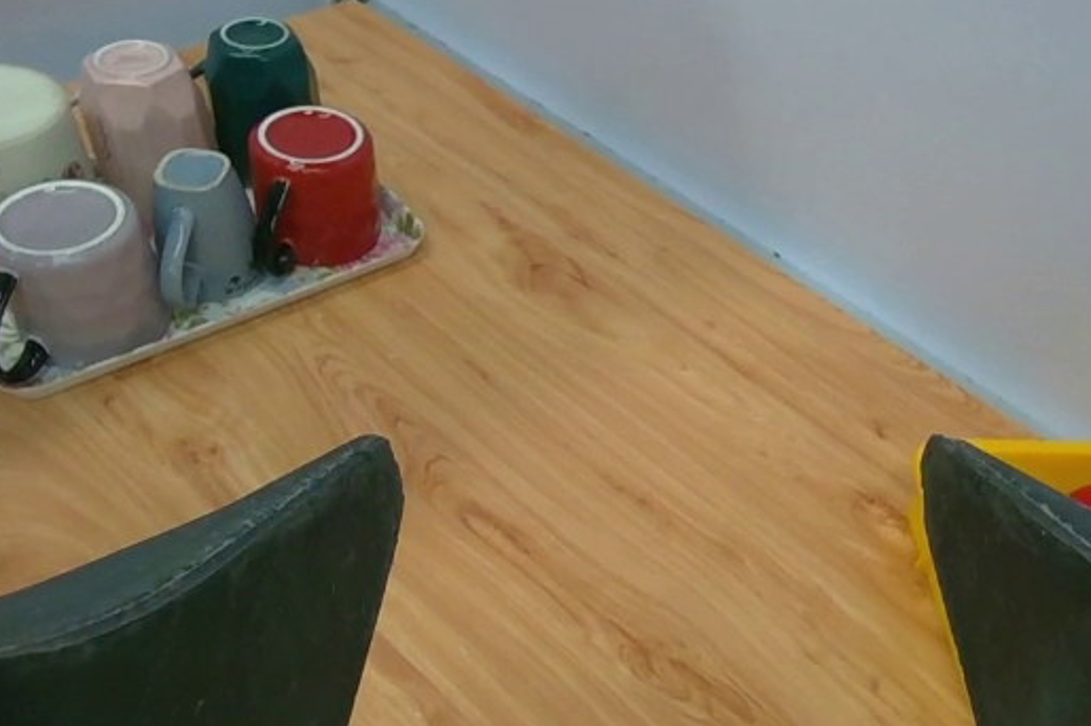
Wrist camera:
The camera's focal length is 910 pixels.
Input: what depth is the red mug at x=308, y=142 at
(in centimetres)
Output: about 62.9 centimetres
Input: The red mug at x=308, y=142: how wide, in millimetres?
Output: about 80 millimetres
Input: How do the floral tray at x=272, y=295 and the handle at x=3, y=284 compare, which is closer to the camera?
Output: the handle
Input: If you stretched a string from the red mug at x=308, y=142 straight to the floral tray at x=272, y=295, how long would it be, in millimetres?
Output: about 109 millimetres
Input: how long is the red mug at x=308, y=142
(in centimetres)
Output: about 11.3 centimetres
